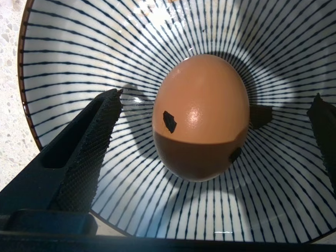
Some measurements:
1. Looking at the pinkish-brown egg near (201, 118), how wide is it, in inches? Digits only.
1.5
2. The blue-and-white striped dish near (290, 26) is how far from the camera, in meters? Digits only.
0.113
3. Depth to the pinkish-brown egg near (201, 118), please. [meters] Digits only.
0.089
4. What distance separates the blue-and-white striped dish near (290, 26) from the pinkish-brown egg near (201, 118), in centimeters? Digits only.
6.4
